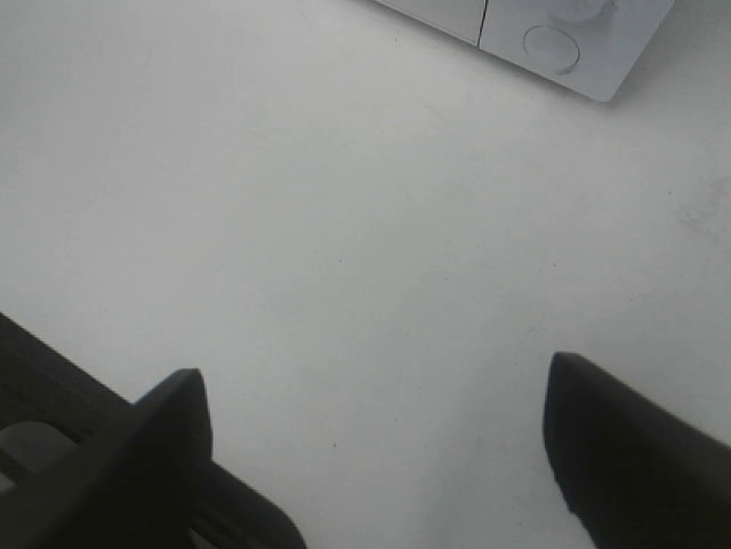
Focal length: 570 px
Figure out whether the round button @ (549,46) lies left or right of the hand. right
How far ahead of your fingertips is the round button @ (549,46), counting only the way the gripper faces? approximately 26.2 cm
